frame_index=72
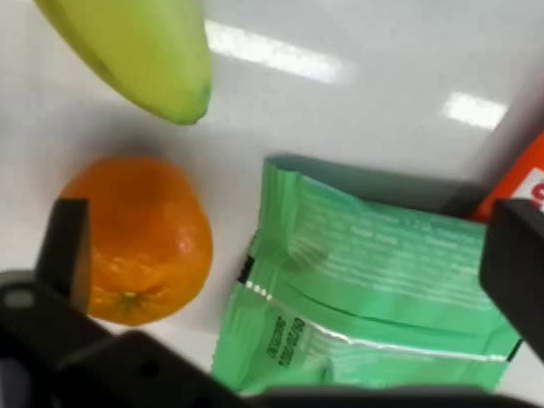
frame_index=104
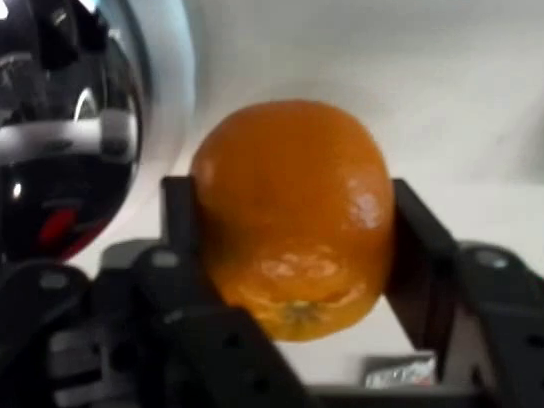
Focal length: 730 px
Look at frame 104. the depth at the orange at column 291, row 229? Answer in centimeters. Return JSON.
{"result_cm": 14.3}

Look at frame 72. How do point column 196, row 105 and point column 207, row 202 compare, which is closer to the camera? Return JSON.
{"result": "point column 196, row 105"}

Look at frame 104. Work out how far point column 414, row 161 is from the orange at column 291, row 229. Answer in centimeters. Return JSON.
{"result_cm": 8.1}

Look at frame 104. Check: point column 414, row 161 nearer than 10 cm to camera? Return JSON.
{"result": false}

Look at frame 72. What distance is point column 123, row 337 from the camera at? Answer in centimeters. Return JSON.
{"result_cm": 9.7}

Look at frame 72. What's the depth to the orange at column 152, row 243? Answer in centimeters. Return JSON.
{"result_cm": 20.1}

